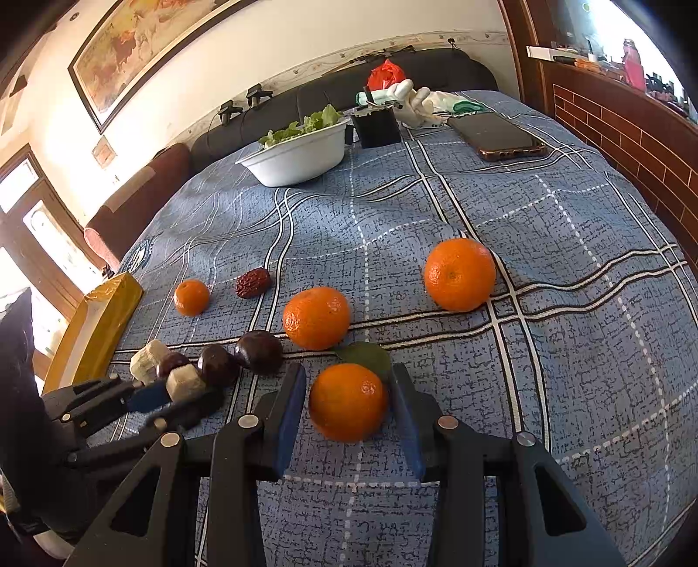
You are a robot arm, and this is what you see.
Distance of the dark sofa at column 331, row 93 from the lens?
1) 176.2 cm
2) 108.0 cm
2)
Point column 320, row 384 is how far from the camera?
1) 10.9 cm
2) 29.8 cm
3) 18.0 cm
1)
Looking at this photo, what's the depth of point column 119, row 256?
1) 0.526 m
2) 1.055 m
2)
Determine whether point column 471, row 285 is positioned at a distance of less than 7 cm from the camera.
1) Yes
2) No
2)
